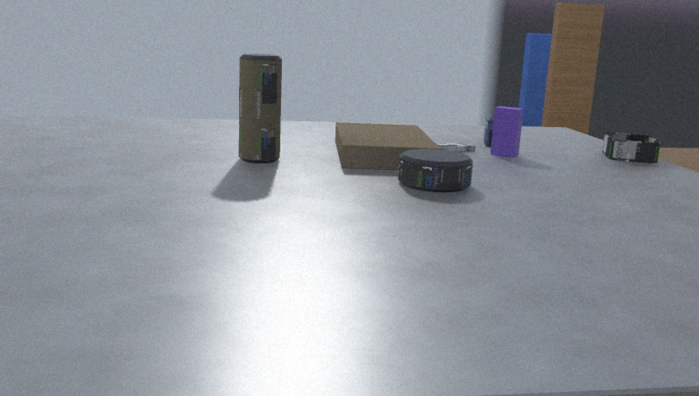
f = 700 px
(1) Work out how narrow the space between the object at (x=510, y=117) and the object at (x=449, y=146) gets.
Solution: About 27 millimetres
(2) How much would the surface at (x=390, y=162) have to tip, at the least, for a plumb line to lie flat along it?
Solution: About 0 degrees
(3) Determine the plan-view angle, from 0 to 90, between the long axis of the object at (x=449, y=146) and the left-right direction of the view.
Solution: About 23 degrees
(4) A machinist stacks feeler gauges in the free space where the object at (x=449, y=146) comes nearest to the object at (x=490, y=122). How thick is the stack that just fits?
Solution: About 39 millimetres
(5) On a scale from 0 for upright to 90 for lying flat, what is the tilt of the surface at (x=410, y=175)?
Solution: About 0 degrees
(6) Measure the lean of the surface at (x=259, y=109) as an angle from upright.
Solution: About 0 degrees
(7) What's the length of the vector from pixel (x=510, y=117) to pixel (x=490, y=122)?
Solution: About 80 millimetres
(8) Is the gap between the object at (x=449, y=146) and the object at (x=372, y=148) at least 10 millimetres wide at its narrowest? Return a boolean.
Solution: True
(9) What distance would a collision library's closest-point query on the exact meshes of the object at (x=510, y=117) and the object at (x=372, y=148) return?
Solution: About 100 millimetres
